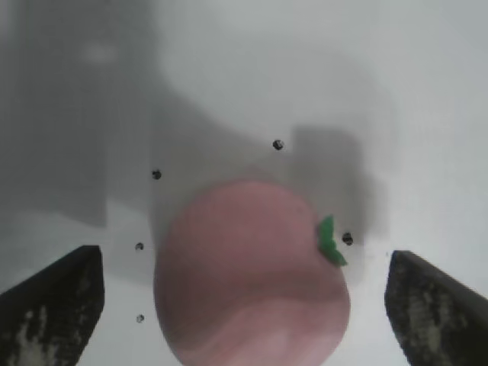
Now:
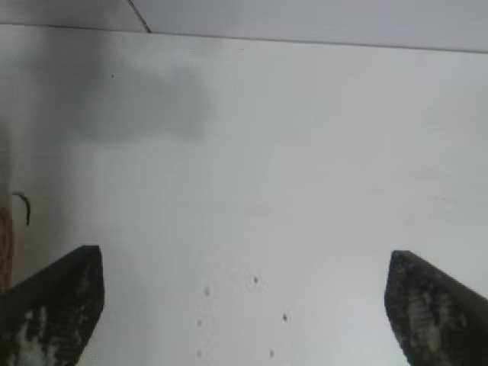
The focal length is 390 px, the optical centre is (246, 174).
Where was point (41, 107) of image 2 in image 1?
out of view
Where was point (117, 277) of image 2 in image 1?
out of view
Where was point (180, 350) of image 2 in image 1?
out of view
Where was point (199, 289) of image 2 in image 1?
out of view
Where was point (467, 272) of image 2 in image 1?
out of view
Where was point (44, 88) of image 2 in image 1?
out of view
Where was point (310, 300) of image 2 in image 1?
out of view
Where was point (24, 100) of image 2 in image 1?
out of view
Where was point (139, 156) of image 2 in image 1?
out of view
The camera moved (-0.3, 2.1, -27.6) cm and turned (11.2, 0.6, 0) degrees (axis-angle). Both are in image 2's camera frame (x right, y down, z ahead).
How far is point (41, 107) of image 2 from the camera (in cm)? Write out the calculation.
In image 1: out of view, so can't triangulate
Estimated depth ≈ 42.9 cm
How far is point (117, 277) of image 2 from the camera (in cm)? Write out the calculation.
In image 1: out of view, so can't triangulate
Estimated depth ≈ 40.7 cm
